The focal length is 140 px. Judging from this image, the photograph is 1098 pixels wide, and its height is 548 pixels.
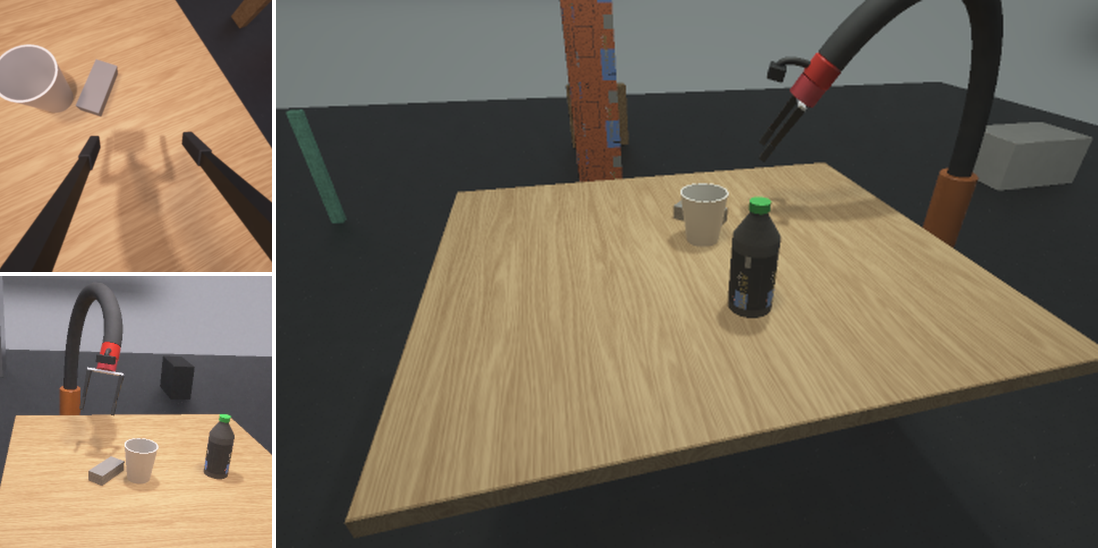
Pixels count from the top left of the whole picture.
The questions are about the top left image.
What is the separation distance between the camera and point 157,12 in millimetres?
311

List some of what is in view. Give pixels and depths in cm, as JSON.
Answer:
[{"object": "cup", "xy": [32, 79], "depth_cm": 22.7}, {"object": "block", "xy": [97, 88], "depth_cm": 25.0}]

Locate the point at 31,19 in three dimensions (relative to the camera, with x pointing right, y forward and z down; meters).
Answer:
(-0.253, 0.282, -0.281)

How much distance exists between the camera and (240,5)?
102.1 cm

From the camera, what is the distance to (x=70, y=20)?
0.951 ft

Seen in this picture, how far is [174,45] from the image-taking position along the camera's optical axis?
0.305 meters

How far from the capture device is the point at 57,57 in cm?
27.9

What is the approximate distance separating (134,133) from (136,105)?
0.196ft

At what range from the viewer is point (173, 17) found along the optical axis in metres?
0.313

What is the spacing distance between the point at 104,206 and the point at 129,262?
96 mm

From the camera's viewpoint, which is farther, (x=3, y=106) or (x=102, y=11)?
(x=102, y=11)

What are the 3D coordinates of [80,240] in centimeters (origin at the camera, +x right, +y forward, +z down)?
(-9.8, 25.4, 17.5)

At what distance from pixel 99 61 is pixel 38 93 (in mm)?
136

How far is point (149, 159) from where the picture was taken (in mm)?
276

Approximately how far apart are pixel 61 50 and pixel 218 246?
1.626 feet

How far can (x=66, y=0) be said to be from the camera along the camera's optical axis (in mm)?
294
